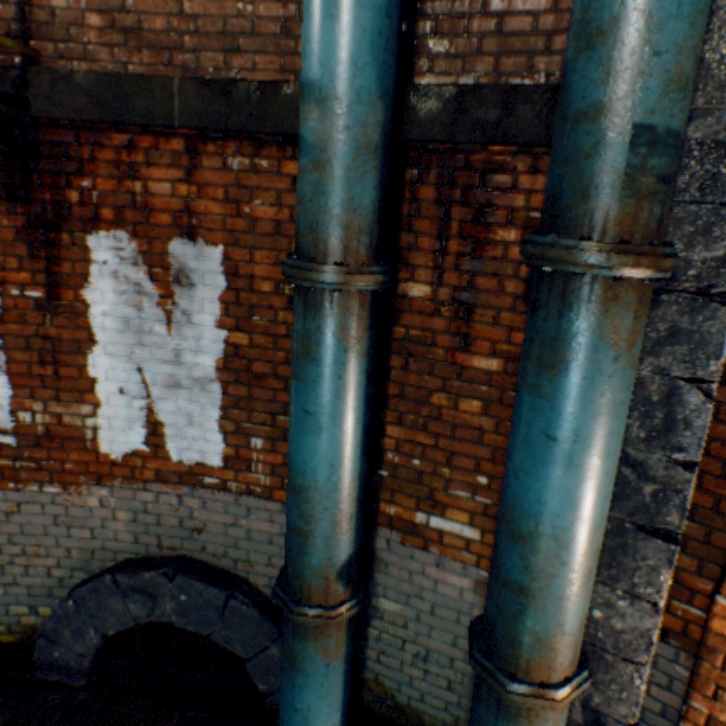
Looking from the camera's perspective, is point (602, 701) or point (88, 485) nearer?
point (602, 701)

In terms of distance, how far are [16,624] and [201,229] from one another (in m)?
3.55

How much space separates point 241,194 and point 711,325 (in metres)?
2.67

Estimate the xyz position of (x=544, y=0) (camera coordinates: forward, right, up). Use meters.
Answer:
(2.53, 0.89, 1.77)

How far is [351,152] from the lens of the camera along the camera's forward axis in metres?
2.53

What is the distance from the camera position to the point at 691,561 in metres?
2.72

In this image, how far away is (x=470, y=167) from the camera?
286cm

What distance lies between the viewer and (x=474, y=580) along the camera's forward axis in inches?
136

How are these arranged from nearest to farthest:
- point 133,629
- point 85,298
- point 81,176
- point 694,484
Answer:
1. point 694,484
2. point 81,176
3. point 85,298
4. point 133,629

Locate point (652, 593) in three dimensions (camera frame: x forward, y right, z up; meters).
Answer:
(2.68, 1.46, -1.16)

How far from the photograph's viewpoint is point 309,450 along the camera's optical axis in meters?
2.99

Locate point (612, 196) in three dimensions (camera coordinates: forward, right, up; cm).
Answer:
(203, 97, 65)

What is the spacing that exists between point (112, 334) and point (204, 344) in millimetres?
660

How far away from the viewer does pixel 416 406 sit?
3.34 meters

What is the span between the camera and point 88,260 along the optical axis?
12.0ft

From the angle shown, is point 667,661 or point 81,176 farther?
point 81,176

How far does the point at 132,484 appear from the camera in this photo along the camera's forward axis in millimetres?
4097

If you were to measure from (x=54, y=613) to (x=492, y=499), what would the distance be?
3.47 m

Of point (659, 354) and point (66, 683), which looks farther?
point (66, 683)

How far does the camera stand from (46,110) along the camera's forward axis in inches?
130

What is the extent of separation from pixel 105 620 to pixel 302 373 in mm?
2816

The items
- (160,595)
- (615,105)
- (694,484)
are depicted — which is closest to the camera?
(615,105)

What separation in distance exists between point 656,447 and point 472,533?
1295 millimetres
